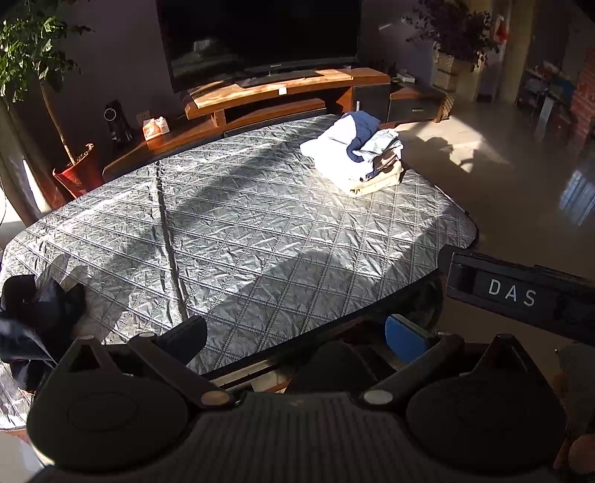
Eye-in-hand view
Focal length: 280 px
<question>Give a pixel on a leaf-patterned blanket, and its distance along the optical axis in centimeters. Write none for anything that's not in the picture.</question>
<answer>none</answer>
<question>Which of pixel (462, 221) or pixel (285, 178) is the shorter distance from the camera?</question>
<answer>Going with pixel (462, 221).</answer>
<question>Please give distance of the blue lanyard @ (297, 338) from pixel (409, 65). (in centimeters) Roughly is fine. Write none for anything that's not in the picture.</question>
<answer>none</answer>
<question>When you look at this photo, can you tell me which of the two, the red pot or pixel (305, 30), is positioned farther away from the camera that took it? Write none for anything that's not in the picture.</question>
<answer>That would be pixel (305, 30).</answer>
